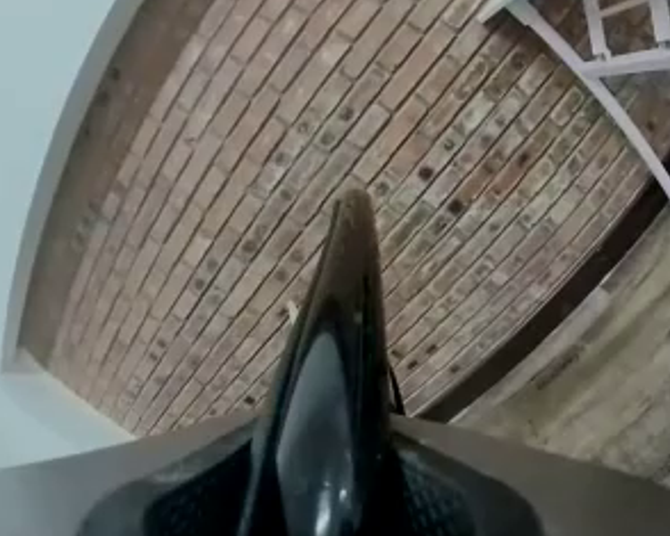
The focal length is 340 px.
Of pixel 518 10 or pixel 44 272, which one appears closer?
pixel 518 10

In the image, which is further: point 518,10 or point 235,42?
point 235,42

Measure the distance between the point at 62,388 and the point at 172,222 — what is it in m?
0.969

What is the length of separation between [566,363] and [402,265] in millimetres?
499

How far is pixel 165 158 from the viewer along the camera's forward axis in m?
0.788

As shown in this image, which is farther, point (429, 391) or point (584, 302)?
point (429, 391)

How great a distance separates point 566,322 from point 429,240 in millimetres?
466

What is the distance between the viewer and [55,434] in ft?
3.384

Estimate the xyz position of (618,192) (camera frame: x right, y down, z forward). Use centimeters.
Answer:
(74.0, -18.1, 74.6)

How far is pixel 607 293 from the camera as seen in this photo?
0.789 meters

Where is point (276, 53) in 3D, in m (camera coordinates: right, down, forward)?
(-0.127, -0.481, 0.682)

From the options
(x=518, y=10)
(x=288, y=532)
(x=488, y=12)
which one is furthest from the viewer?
(x=488, y=12)

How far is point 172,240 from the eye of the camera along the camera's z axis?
2.869 ft

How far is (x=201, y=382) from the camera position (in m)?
1.061

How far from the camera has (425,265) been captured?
2.806 ft

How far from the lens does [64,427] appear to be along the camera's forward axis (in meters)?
1.071

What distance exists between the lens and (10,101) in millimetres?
600

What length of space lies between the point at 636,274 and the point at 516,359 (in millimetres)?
397

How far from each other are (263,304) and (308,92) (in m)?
0.557

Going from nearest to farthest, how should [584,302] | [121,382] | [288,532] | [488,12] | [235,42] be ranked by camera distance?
[288,532]
[488,12]
[235,42]
[584,302]
[121,382]

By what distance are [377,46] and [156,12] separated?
1.793ft

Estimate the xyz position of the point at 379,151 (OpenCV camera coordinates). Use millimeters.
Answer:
(103, -264, 755)

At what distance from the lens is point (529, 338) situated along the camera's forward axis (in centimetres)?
90.3
